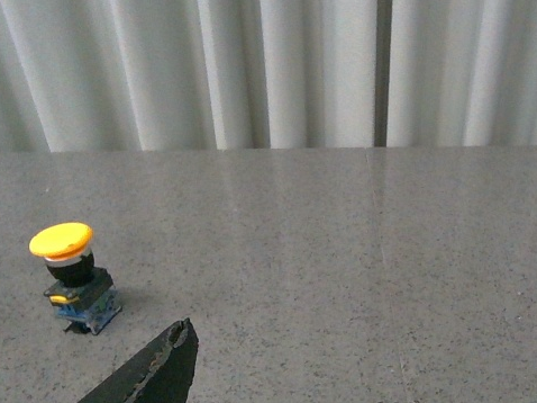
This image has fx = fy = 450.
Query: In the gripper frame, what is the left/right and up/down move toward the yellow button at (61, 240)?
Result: Left 18.8cm / down 8.6cm
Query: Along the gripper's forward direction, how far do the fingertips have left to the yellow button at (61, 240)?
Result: Approximately 17.9cm
